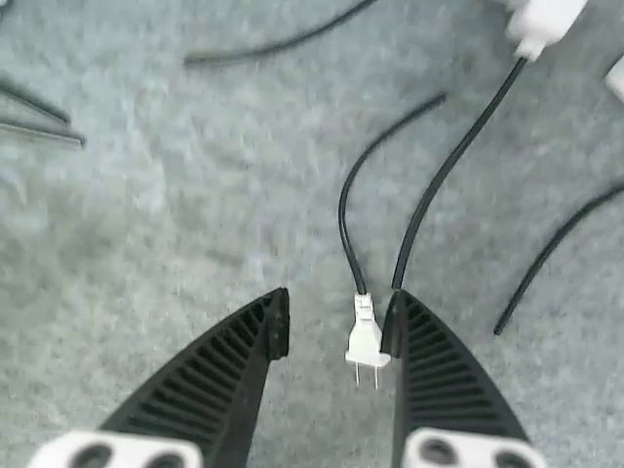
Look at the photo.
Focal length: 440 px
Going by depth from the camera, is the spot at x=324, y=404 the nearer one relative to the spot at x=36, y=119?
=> no
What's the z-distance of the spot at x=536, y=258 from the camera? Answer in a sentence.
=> In this image, the depth of the spot at x=536, y=258 is roughly 24.1 centimeters.
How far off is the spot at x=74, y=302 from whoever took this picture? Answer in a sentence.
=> Seen from the camera, the spot at x=74, y=302 lies at a depth of 24.2 centimeters.
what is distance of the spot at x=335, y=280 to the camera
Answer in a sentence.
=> Looking through the camera, the spot at x=335, y=280 is about 24.3 centimeters away.
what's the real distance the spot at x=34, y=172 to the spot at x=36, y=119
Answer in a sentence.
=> The distance separating the spot at x=34, y=172 and the spot at x=36, y=119 is roughly 2.6 centimeters.
